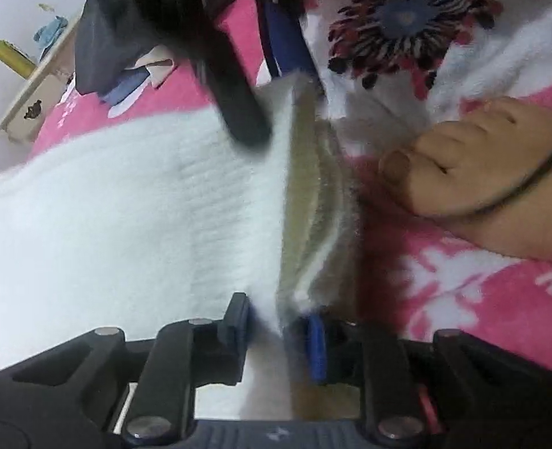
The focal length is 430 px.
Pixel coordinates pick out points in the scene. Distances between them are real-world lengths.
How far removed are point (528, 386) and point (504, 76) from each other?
0.529 ft

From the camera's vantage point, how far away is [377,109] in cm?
21.7

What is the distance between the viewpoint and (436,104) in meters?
0.195

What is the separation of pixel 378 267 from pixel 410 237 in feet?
0.062

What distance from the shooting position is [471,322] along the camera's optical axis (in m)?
0.143

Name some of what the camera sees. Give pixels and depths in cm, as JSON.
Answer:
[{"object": "bed", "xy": [530, 314], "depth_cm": 12.9}]

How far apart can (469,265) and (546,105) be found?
8.0 centimetres

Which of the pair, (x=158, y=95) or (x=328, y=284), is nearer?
(x=328, y=284)

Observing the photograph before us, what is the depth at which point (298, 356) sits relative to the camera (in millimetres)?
134

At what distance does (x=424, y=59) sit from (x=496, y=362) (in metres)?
0.179

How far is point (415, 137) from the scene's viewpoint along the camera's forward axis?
195mm

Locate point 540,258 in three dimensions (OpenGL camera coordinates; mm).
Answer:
(96, -14, -134)

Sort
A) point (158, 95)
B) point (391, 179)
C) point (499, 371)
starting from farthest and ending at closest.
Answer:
point (158, 95) > point (391, 179) > point (499, 371)

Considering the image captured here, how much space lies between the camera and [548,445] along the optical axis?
0.050 m

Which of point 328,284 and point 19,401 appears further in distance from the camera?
point 328,284

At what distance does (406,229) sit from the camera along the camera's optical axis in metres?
0.179

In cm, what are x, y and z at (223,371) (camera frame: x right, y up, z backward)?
(-1.4, -3.9, -10.8)

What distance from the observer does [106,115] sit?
1.717 ft
